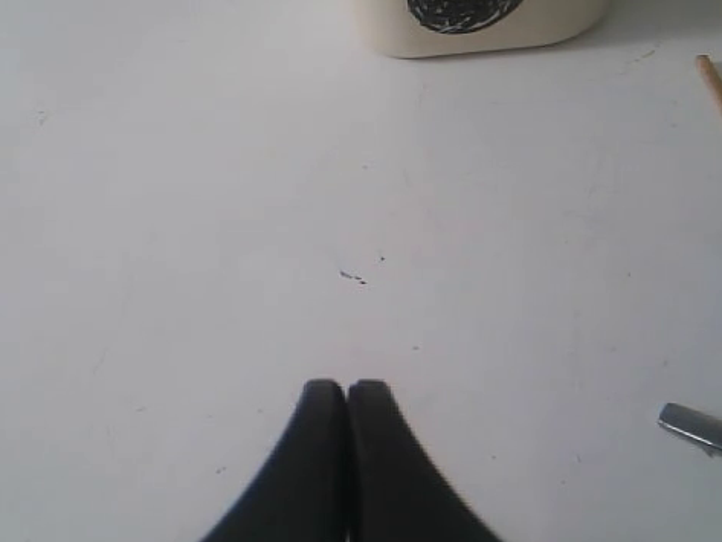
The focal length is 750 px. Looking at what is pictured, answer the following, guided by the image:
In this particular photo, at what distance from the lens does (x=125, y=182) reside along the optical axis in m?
0.367

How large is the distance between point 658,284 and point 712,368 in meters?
0.039

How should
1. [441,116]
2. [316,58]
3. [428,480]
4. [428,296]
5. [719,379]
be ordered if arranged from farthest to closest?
1. [316,58]
2. [441,116]
3. [428,296]
4. [719,379]
5. [428,480]

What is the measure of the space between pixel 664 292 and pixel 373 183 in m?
0.131

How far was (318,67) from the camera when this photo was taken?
42.9cm

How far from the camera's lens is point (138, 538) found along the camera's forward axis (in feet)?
0.748

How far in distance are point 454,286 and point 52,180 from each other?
0.713 feet

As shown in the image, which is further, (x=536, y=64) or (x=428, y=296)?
(x=536, y=64)

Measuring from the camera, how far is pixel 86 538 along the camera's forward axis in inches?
9.05

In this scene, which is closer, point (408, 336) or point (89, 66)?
point (408, 336)

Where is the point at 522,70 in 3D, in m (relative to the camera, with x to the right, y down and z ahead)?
(0.085, -0.105, 0.394)

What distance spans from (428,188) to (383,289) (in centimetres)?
6.4

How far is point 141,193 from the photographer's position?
0.358 m

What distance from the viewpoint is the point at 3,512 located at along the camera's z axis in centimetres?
24.0

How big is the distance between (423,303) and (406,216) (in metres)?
0.052

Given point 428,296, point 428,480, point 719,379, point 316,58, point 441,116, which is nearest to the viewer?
point 428,480

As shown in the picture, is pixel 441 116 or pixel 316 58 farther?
pixel 316 58

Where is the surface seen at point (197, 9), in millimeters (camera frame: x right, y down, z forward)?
(-115, -183, 518)

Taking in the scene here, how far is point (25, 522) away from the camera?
23.6cm

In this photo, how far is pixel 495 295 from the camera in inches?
11.02

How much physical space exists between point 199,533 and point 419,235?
0.469 feet

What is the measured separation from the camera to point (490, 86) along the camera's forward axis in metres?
0.387

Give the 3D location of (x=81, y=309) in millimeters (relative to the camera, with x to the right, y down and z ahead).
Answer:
(-113, 15, 303)
